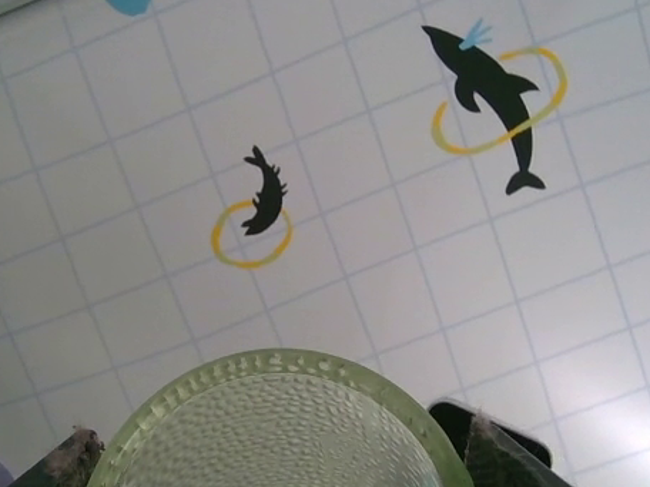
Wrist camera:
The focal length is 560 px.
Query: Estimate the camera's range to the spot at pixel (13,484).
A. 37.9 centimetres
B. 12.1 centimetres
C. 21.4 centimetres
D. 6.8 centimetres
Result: D.
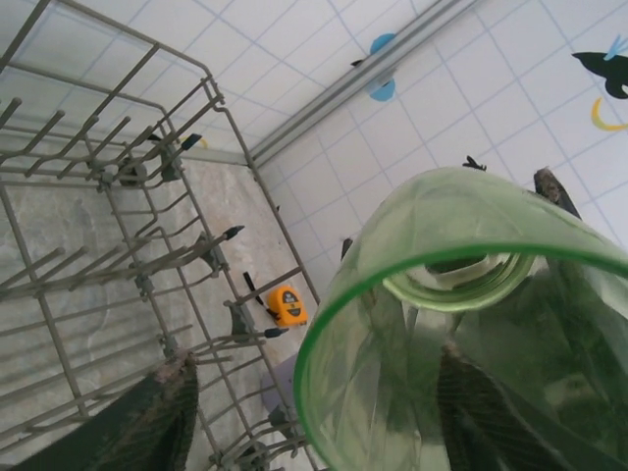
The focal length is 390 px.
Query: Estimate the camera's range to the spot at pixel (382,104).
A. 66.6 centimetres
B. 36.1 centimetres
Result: A.
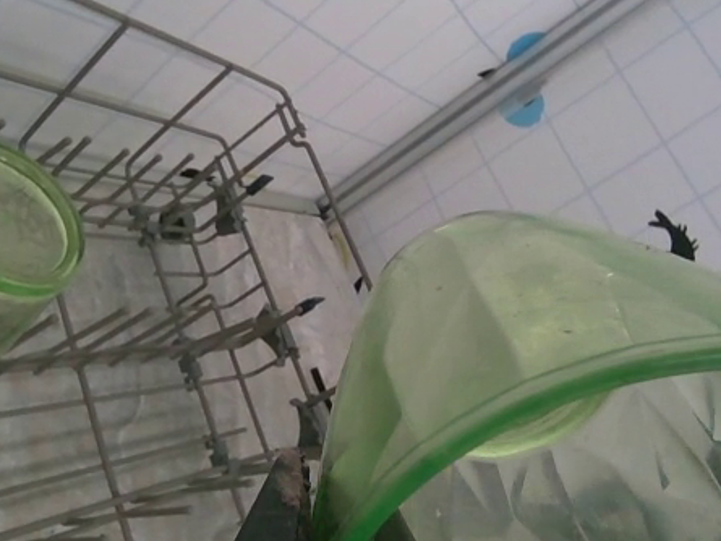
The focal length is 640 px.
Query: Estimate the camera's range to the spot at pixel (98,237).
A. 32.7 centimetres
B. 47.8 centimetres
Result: B.
